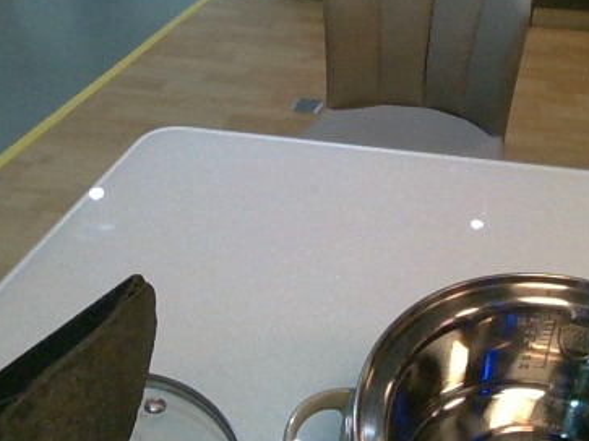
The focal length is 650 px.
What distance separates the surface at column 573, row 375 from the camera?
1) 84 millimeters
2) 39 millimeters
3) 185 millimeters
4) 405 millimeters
4) 405 millimeters
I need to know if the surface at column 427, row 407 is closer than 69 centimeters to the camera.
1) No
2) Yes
2) Yes
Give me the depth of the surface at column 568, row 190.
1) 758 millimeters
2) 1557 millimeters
1) 758 millimeters
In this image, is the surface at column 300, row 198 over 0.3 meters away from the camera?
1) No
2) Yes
2) Yes
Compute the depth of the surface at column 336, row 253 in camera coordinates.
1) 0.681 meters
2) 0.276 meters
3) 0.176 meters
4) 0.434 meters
1) 0.681 meters
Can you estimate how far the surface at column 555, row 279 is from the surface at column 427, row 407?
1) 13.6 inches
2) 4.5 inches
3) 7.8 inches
2) 4.5 inches
